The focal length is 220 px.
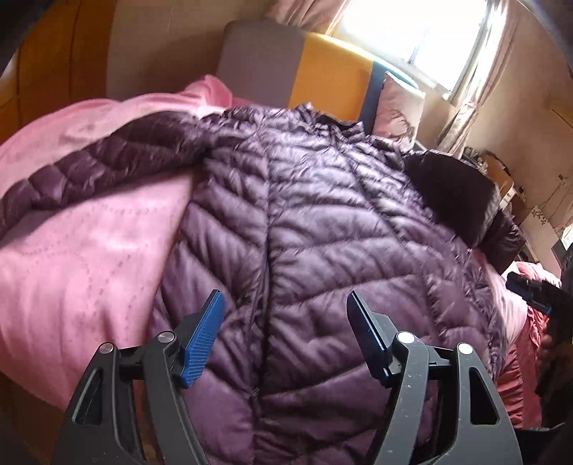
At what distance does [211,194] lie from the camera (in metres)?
0.20

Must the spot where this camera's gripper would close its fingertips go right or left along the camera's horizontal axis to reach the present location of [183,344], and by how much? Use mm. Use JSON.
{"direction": "left", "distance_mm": 38}

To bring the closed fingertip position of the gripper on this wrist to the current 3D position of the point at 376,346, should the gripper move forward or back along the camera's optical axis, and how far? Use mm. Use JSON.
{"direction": "back", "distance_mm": 57}

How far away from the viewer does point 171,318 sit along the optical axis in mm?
132

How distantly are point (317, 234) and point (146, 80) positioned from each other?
1485mm

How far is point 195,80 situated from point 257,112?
61.3 centimetres

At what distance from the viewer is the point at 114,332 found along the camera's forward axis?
12.0 cm

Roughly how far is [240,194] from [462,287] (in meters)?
0.29

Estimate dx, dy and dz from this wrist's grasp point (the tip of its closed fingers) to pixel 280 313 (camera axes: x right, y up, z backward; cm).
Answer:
(-0.4, -1.4, -0.9)

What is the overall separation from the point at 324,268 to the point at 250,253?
59 mm

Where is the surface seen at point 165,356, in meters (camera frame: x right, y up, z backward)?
(-0.042, -0.041, -0.061)

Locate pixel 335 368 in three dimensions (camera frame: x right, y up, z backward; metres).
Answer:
(0.031, -0.081, -0.120)

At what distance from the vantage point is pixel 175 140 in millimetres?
238

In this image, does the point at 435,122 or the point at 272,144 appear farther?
the point at 435,122

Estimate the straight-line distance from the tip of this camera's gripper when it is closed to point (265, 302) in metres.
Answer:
0.02

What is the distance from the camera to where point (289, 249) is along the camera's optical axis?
0.592 ft

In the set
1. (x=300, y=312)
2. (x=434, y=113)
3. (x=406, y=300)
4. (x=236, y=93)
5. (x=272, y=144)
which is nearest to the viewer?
(x=300, y=312)

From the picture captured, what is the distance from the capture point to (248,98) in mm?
878

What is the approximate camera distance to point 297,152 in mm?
324

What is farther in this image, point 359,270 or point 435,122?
point 435,122

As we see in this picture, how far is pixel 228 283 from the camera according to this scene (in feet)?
0.51

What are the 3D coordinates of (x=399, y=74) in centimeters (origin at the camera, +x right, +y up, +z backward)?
(65.1, 95.3, -87.6)

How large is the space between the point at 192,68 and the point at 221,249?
1.33 meters

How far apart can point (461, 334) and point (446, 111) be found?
199.0 cm

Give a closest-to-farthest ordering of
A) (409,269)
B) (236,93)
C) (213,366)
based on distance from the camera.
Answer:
(213,366) < (409,269) < (236,93)

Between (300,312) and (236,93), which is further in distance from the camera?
(236,93)

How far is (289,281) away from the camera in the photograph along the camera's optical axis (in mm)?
159
